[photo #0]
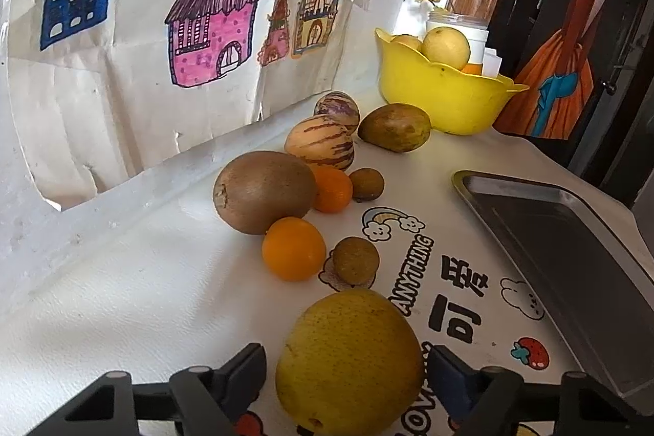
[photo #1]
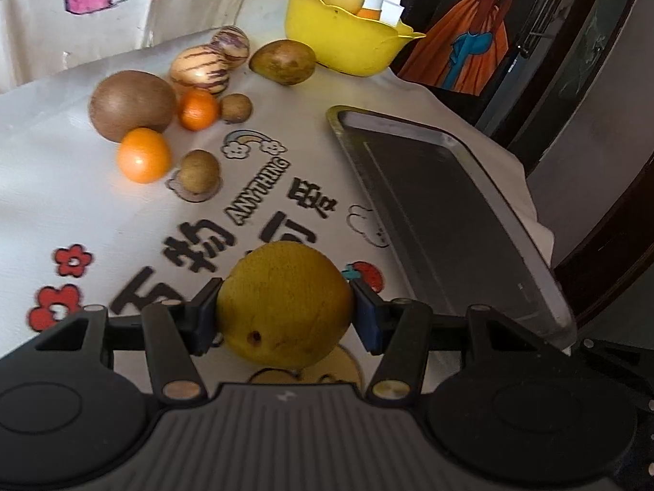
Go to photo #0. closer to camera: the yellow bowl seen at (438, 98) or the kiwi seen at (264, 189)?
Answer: kiwi
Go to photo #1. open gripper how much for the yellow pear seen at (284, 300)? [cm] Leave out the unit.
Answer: 4.6
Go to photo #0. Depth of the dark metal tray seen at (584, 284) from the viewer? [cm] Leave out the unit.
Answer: 29.3
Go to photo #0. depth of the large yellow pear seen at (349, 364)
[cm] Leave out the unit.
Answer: 11.7
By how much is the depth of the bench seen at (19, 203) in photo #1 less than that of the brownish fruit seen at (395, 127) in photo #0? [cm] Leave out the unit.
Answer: 19.8
